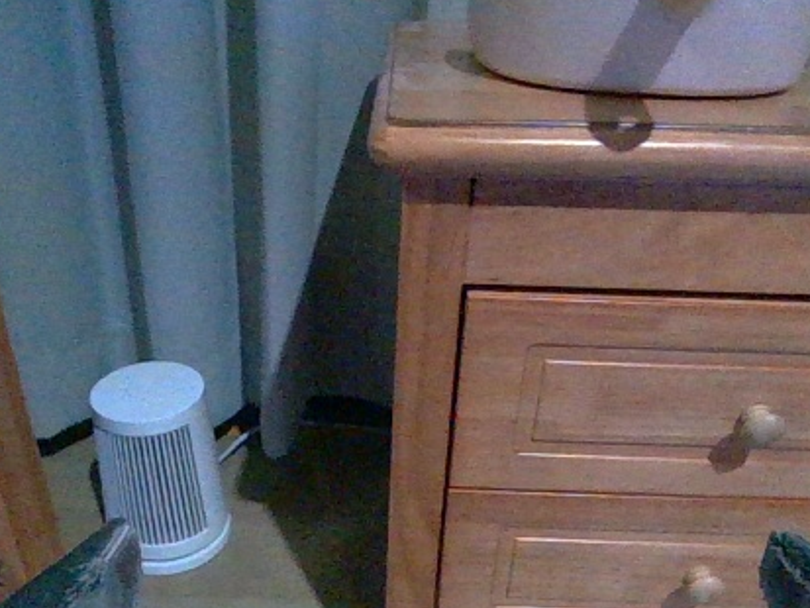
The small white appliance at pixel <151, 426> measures 0.112 meters across.
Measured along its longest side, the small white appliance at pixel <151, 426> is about 0.219 meters.
